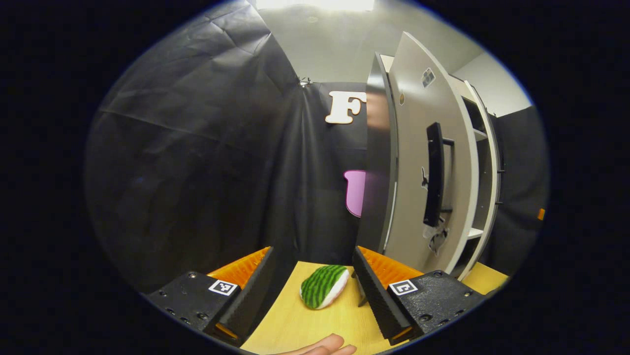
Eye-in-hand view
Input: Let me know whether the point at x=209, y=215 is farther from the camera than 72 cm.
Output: No
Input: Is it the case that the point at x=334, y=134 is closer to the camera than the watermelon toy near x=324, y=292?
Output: No
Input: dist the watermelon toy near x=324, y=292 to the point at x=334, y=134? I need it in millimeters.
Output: 905 mm
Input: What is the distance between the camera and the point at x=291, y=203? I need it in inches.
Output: 35.2 in
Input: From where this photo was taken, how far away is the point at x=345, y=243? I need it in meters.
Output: 0.900 m
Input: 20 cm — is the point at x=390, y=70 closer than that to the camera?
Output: No
